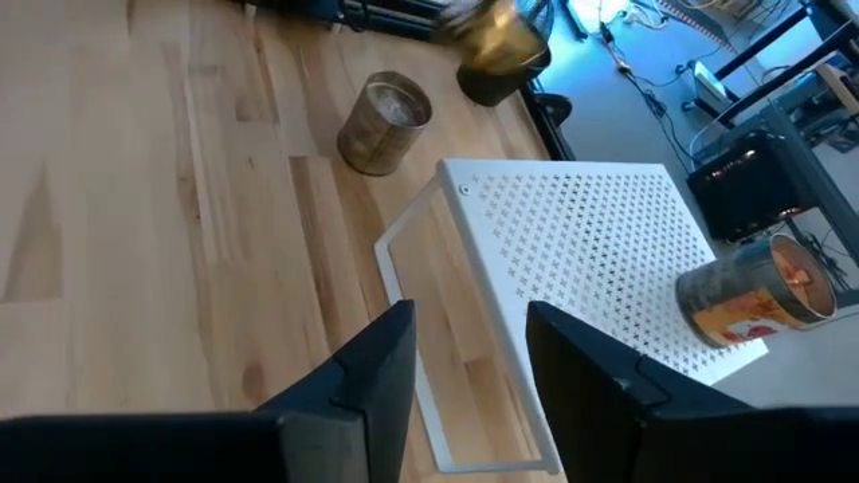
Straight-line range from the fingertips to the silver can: 14.9 inches.
